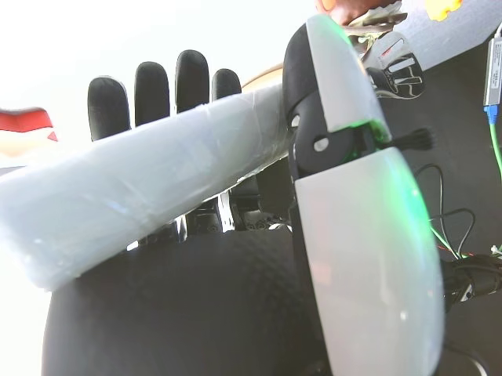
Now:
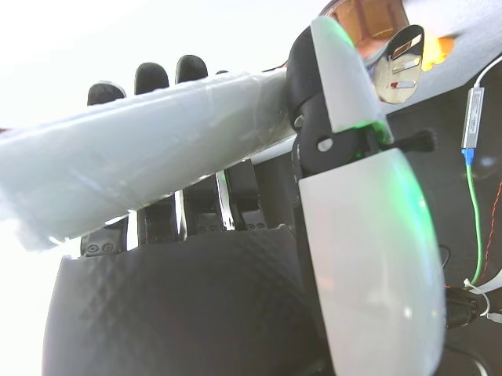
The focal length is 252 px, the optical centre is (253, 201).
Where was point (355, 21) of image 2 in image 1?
out of view
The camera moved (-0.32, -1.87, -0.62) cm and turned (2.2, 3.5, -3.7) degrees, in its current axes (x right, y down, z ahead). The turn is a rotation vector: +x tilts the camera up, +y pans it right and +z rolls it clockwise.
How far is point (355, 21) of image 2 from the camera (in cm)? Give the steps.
Same point in image 1: out of view, so can't triangulate
Estimated depth ≈ 14.8 cm
